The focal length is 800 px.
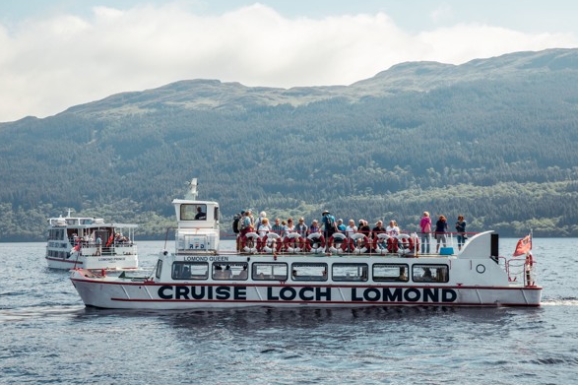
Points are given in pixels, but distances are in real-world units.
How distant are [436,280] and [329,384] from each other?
616 inches

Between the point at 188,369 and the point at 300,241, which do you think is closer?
the point at 188,369

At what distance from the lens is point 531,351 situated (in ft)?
108

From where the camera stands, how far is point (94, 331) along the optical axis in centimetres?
3773

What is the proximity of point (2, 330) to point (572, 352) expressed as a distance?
26598mm

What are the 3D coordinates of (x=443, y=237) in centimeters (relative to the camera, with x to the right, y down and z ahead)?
(835, 245, 4310)

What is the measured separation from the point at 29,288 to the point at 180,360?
128 feet

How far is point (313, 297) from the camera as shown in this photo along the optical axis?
1632 inches

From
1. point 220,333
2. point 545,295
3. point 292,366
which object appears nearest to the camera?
point 292,366

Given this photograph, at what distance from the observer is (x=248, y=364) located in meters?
30.4

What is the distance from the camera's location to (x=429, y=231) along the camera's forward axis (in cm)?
4232

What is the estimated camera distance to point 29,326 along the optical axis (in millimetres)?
40365

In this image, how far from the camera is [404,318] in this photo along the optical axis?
39463 mm

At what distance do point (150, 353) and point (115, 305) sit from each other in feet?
34.1

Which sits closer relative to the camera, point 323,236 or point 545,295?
point 323,236

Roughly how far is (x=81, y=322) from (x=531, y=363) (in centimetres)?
2212

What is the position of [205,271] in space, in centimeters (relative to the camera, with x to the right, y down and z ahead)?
(-444, 418, 4240)

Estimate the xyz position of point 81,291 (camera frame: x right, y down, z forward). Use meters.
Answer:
(-11.39, 5.45, 43.83)

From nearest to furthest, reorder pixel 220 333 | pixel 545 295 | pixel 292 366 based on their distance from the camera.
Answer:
pixel 292 366
pixel 220 333
pixel 545 295

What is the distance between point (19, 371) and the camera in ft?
99.1

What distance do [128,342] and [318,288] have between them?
427 inches

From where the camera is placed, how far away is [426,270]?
42.1m

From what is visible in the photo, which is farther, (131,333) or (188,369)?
(131,333)
